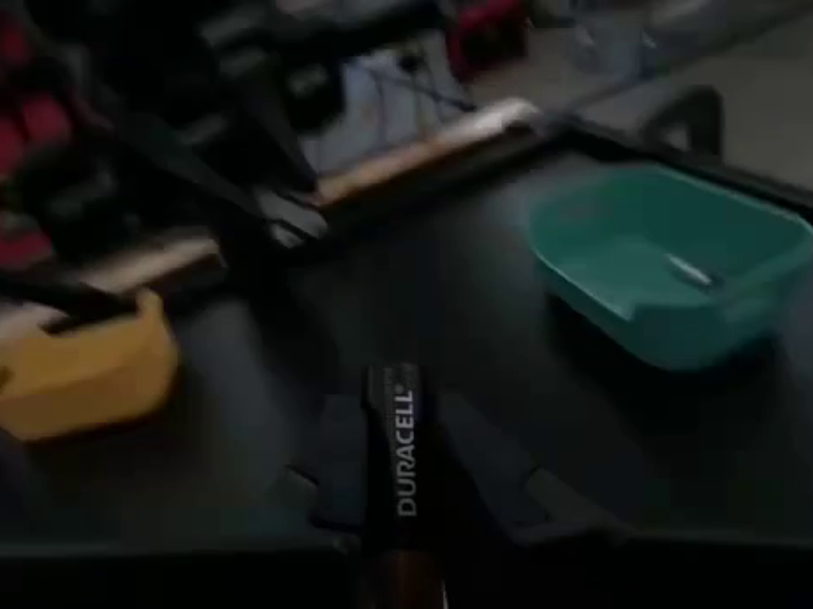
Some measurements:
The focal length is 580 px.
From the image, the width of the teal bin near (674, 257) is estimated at 16.1 cm.
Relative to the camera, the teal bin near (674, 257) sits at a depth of 39.6 cm.
